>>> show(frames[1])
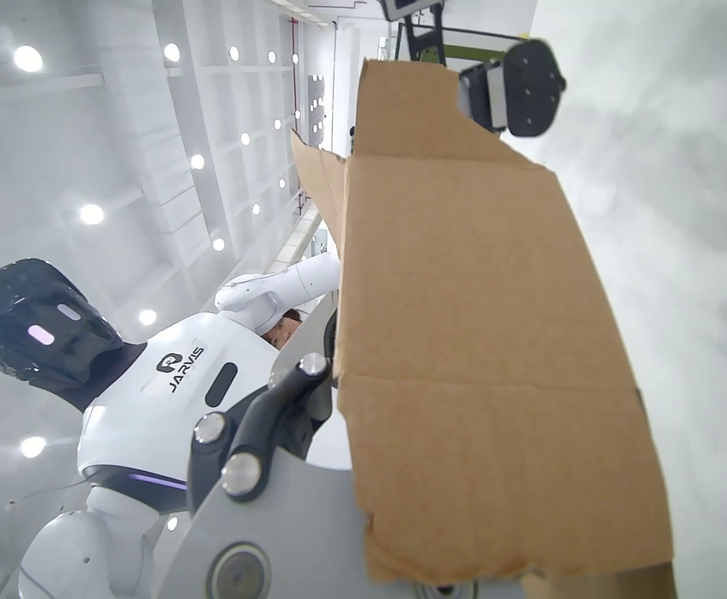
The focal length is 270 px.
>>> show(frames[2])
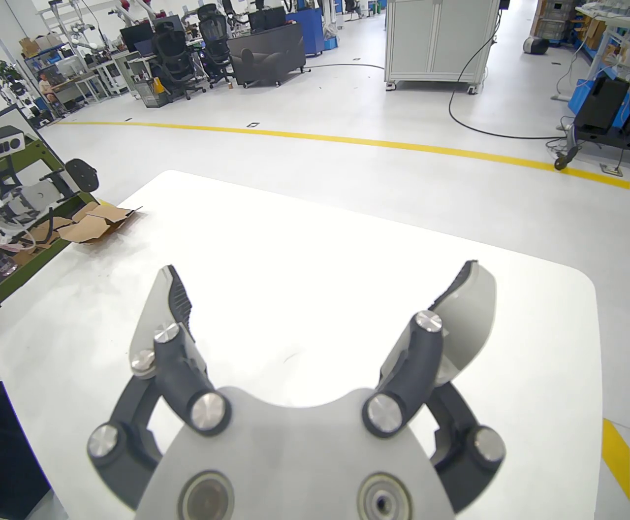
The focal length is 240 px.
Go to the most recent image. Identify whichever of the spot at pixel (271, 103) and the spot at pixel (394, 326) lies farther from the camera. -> the spot at pixel (271, 103)
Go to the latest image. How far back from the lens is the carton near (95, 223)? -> about 1.8 feet
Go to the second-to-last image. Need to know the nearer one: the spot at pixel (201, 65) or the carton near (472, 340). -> the carton near (472, 340)
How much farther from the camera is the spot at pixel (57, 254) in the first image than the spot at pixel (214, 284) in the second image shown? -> 9.1 feet
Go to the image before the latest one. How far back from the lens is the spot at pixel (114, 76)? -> about 10.6 feet
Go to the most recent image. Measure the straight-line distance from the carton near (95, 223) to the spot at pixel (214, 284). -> about 1.3 feet
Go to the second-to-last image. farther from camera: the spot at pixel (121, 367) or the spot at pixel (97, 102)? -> the spot at pixel (97, 102)
